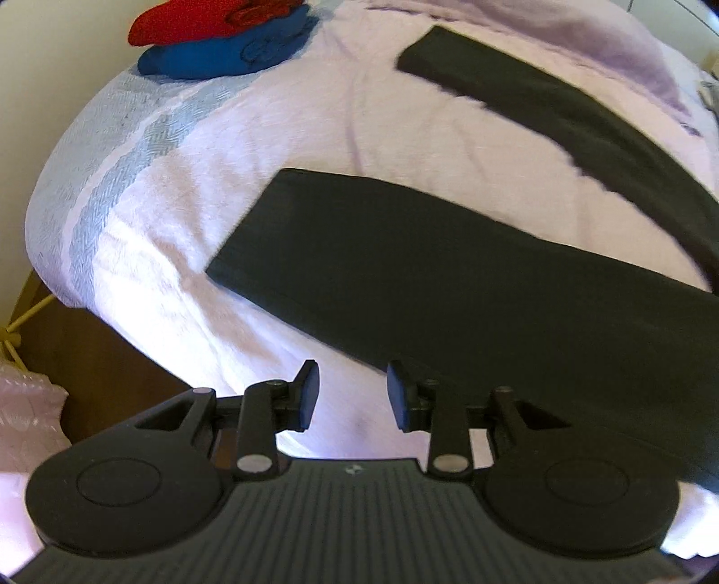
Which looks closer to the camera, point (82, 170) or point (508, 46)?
point (82, 170)

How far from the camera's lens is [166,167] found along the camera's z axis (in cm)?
30.9

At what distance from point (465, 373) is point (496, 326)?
45 mm

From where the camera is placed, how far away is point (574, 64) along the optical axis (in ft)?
1.387

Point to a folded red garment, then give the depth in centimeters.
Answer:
[197,17], 32.3 centimeters

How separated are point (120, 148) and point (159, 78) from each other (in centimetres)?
21.1

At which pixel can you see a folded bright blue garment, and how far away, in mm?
(224, 59), 383 mm

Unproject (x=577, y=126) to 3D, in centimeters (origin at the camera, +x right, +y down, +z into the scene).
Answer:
(30.9, -22.2, 35.0)

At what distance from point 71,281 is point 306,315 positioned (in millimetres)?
323

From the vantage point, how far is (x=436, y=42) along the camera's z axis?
0.415 metres

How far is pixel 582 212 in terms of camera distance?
11.75 inches

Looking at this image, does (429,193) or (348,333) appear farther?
(429,193)

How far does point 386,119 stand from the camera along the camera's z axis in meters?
0.349

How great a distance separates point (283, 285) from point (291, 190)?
9.4 centimetres

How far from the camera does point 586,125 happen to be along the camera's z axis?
0.350 meters

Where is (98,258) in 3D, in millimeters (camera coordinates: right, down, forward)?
(-268, -31, 278)

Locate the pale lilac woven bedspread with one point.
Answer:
(314, 112)

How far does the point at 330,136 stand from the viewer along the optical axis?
33.5 cm

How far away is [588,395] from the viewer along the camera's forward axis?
21.2 cm

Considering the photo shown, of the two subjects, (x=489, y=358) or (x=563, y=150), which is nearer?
(x=489, y=358)

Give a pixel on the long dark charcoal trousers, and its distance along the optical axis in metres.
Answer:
[449,279], 0.256 metres
